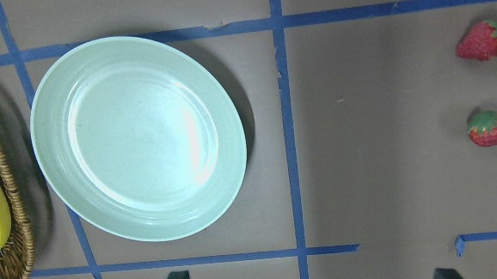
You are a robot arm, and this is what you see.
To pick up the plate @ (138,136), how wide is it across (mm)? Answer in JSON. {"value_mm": 195}
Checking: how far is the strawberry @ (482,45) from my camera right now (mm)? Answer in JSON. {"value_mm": 319}
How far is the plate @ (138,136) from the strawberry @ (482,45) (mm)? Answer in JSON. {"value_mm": 309}
